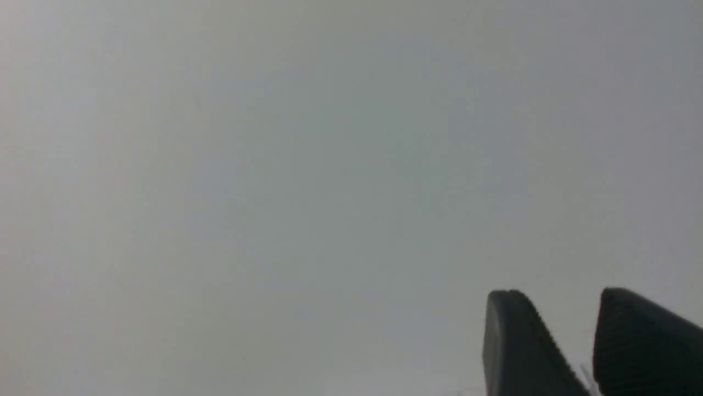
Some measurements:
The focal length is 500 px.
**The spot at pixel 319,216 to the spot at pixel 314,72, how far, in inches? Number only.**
6.2

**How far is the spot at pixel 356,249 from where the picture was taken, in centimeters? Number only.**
56.2

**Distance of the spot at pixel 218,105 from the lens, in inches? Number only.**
21.3

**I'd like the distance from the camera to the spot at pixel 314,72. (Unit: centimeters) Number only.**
51.1

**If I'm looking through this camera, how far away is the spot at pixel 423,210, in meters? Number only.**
0.539

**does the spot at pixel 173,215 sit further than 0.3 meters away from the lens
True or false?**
true

